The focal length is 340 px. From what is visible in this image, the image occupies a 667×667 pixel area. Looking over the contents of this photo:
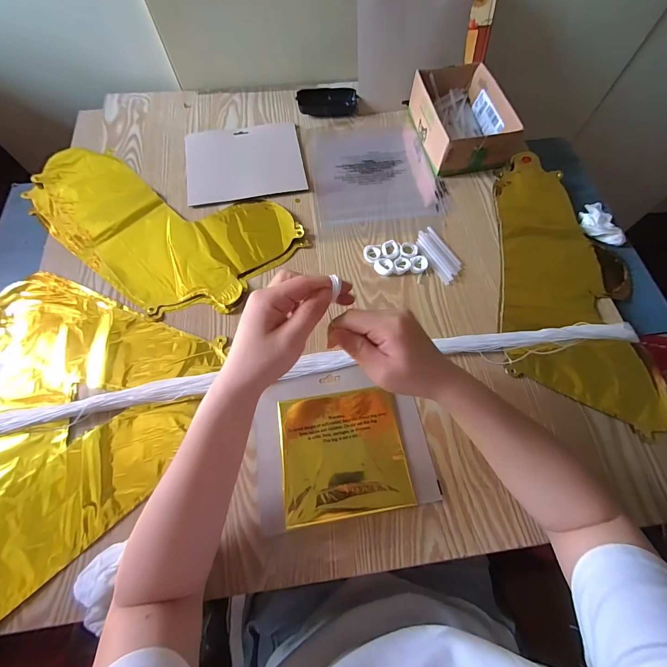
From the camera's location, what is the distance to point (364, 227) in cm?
52.2

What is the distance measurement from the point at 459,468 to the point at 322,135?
585 millimetres

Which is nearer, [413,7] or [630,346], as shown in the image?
[630,346]

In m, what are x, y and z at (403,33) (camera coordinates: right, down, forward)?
(0.122, -0.521, 0.555)

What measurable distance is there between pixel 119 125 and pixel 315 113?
0.36 m

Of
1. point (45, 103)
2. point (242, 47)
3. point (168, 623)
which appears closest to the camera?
point (168, 623)

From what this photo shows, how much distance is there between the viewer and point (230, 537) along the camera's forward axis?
371 millimetres

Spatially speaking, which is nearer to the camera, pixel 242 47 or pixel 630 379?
pixel 630 379

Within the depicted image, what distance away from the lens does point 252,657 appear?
49.5 cm

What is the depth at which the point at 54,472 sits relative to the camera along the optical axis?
0.40 meters

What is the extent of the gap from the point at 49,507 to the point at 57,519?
0.054 feet

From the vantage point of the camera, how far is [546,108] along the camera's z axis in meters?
0.76

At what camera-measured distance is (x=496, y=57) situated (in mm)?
670

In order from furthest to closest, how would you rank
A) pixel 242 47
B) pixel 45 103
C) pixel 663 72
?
pixel 663 72
pixel 45 103
pixel 242 47

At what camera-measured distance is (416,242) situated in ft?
1.65

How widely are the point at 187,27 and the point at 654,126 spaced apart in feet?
5.12

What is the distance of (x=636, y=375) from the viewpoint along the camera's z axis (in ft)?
1.41

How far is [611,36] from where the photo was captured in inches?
25.38

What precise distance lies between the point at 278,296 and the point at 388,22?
1.933ft

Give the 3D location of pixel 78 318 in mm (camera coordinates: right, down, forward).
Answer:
(-344, -22, 462)

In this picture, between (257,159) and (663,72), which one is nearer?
(257,159)

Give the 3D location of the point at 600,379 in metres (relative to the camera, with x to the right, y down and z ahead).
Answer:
(0.336, 0.056, 0.426)

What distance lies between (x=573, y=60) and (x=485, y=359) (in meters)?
0.73
